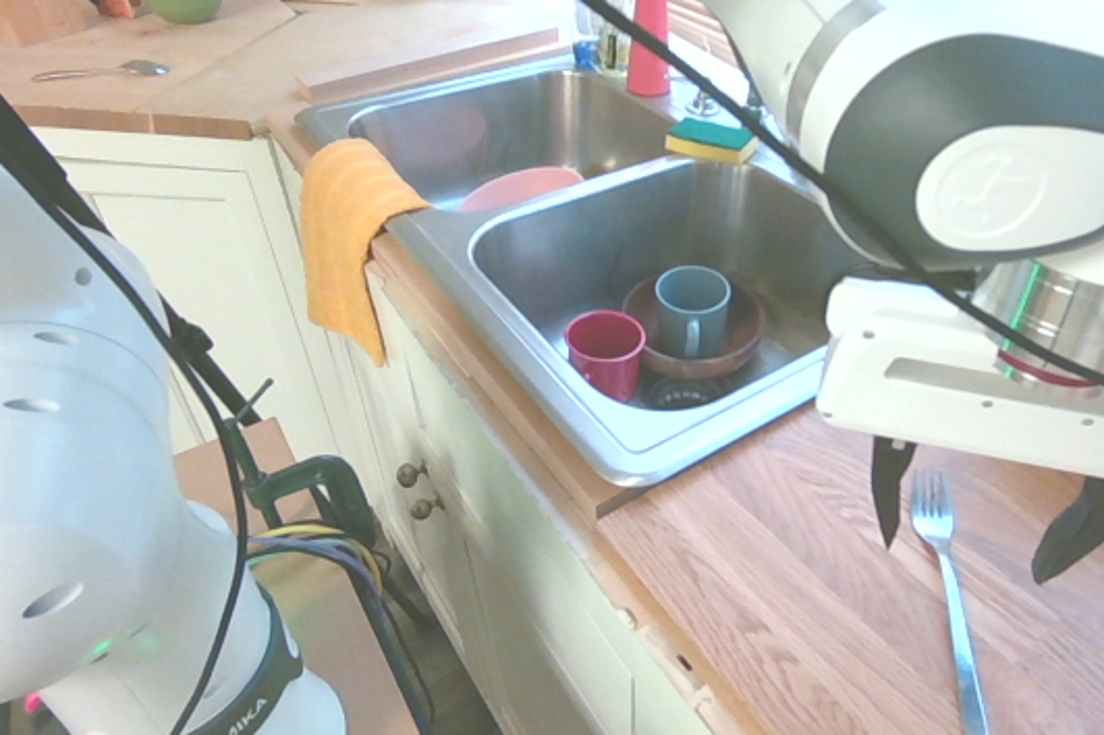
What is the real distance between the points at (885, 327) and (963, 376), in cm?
4.6
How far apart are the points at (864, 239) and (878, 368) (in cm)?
12.5
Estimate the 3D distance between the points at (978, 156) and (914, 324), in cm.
13.1
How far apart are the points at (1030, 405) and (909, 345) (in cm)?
6.2
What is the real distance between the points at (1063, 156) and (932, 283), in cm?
12.2
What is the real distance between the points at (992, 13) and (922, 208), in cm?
6.2
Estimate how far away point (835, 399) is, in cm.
40.4
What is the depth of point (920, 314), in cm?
36.9
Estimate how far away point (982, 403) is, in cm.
38.2
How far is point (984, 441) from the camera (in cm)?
39.3
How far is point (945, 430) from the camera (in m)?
0.396
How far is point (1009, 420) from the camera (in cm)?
38.3
